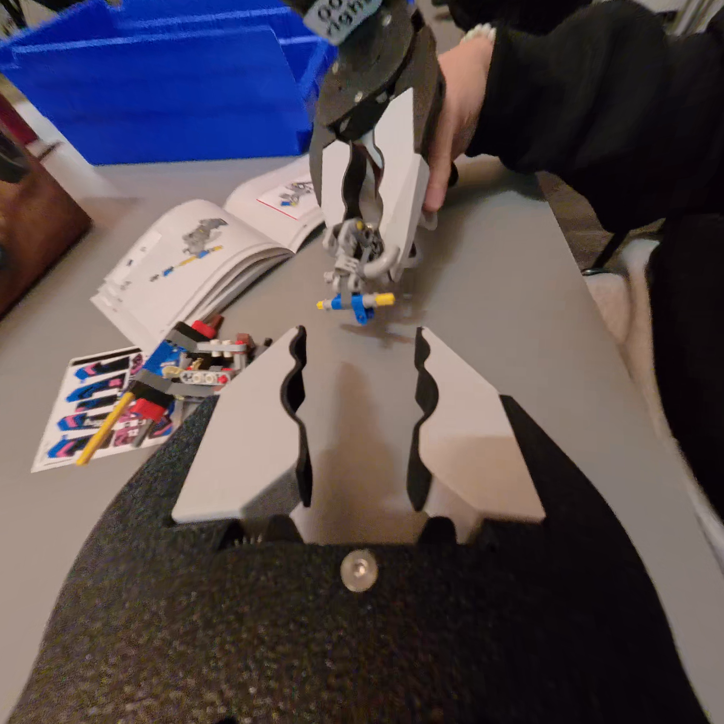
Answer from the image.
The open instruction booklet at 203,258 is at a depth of 23.1 cm.
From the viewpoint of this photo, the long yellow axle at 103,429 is 15.4 cm away.
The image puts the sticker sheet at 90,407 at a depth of 19.5 cm.
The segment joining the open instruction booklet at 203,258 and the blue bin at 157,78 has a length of 20.8 cm.
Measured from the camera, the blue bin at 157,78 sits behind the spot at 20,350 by 6.0 cm.
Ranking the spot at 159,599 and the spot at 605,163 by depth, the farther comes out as the spot at 605,163.
